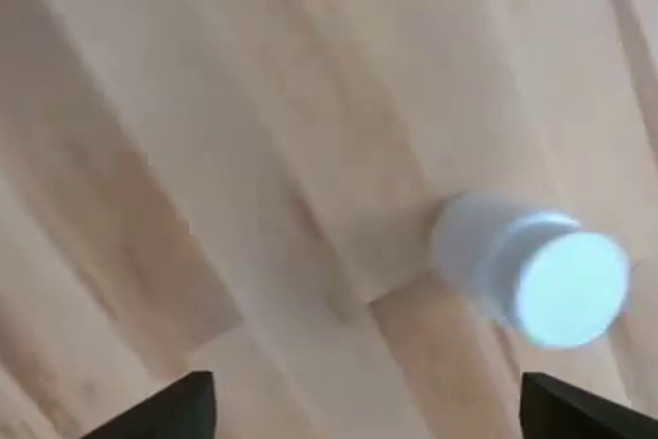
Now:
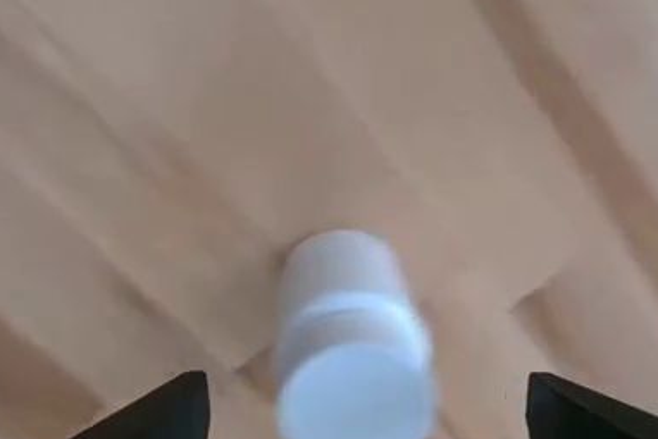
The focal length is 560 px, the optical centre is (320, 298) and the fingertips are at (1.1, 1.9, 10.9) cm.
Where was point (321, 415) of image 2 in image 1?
[554, 297]
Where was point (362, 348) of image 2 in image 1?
[592, 237]
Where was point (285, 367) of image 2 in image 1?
[508, 262]
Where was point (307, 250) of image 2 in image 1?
[468, 200]
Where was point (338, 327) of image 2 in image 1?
[559, 226]
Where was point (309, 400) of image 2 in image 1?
[544, 284]
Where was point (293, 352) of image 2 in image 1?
[518, 248]
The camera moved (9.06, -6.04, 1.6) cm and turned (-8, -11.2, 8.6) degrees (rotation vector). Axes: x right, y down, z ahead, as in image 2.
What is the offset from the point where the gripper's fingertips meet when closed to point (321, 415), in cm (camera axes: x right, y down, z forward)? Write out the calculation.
Same point in image 1: (554, 297)
Lens distortion: small
Without the rotation = (554, 297) rotated by (8, 11.2, -8.6) degrees = (691, 165)
Shift in x = 691 - 321 = 370 px
Pixels from centre = 691 - 320 = 371 px
Depth = (focal length * move right - pixels from centre * move ahead) / shift = (560 * 9.06 - 371 * 1.6) / 370 = (5073.6 - 593.6) / 370 = 4480 / 370 = 12.1 cm
Right of the camera = (x - centre x) * depth / focal length = (321 - 320) * 12.1 / 560 = 0.0 cm
Down from the camera = (y - centre y) * depth / focal length = (415 - 298) * 12.1 / 560 = 2.5 cm
Offset = (right, down, depth) - fingertips = (0.0, 2.5, 12.1) - (1.1, 1.9, 10.9) = (-1.1, 0.6, 1.2) cm
Between the fingers? maybe
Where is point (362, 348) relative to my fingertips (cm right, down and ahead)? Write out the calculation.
Same point in image 1: (592, 237)
Lens distortion: small
Without the rotation = (592, 237) rotated by (8, 11.2, -8.6) degrees = (734, 87)
Shift in x = 734 - 362 = 372 px
Pixels from centre = 734 - 320 = 414 px
Depth = (focal length * move right - pixels from centre * move ahead) / shift = (560 * 9.06 - 414 * 1.6) / 372 = (5073.6 - 662.4) / 372 = 4411.2 / 372 = 11.9 cm
Right of the camera = (x - centre x) * depth / focal length = (362 - 320) * 11.9 / 560 = 0.9 cm
Down from the camera = (y - centre y) * depth / focal length = (348 - 298) * 11.9 / 560 = 1.1 cm
Offset = (right, down, depth) - fingertips = (0.9, 1.1, 11.9) - (1.1, 1.9, 10.9) = (-0.2, -0.8, 1.0) cm
Between the fingers? maybe
